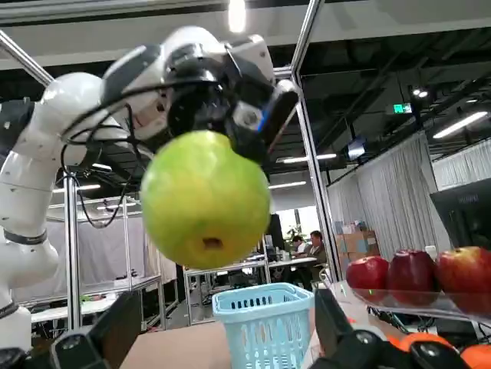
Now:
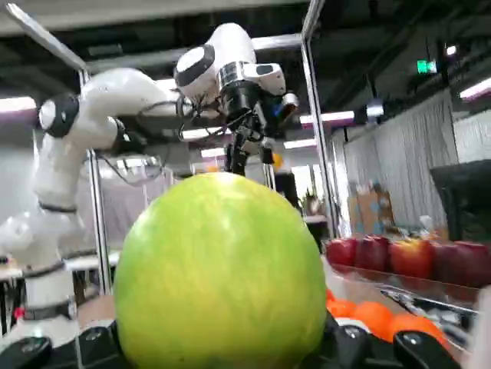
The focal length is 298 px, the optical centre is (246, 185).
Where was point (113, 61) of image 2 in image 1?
hidden
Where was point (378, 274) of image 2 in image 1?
[421, 295]
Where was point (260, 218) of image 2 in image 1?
moved
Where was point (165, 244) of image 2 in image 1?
moved
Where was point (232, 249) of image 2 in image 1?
moved
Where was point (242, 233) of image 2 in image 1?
moved
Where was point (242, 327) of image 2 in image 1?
moved
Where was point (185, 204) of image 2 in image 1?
moved
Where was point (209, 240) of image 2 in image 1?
moved
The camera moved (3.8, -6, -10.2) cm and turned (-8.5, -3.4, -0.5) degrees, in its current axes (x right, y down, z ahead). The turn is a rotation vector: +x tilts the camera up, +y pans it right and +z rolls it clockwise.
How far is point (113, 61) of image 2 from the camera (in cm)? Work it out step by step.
Same point in image 1: hidden, so can't triangulate
Depth ≈ 143.9 cm
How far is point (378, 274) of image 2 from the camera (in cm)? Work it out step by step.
Same point in image 1: (421, 295)
Lens distortion: small
Corrected for the turn = (421, 295) rotated by (8.5, 3.4, 0.5) degrees = (437, 252)
Parallax in x = 437 - 378 = 59 px
Pixels from centre = 437 - 246 = 191 px
Depth = (focal length * move right - pixels from centre * move ahead) / parallax = (298 * 3.8 - 191 * (-10.2)) / 59 = (1132.4 - (-1948.2)) / 59 = 3080.6 / 59 = 52.2 cm
